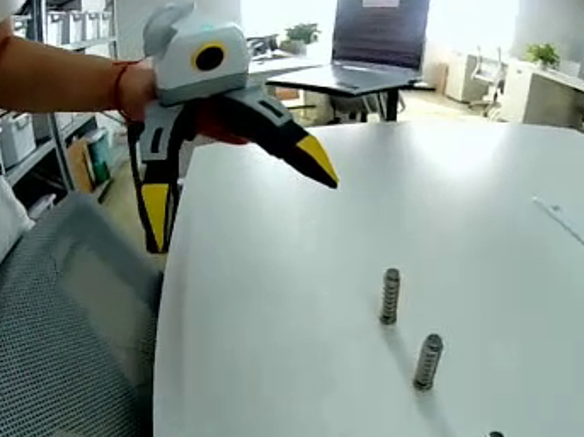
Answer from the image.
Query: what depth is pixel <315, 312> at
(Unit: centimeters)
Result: Roughly 34.4 centimeters
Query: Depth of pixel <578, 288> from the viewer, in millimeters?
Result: Roughly 325 millimeters
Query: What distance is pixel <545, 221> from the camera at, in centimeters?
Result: Roughly 45.2 centimeters
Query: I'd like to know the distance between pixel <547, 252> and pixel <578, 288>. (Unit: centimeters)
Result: Roughly 7.4 centimeters
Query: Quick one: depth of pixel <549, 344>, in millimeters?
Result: Roughly 267 millimeters
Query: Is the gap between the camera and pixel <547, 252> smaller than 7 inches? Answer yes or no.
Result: No
